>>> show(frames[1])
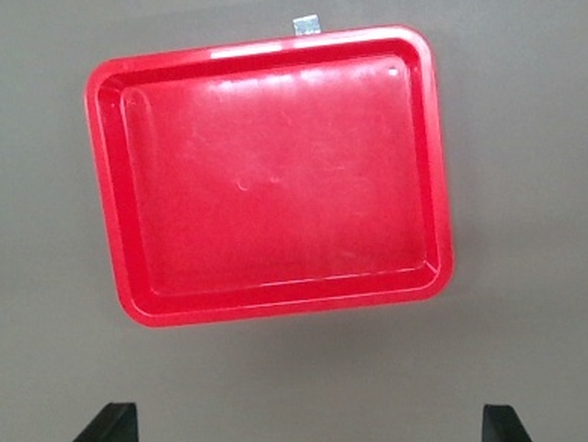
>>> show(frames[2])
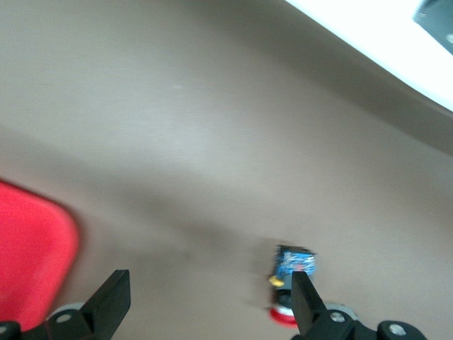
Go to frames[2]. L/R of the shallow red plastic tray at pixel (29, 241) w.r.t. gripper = left
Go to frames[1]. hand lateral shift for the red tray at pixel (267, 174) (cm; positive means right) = -7.1
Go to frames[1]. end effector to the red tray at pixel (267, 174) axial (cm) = 42.7
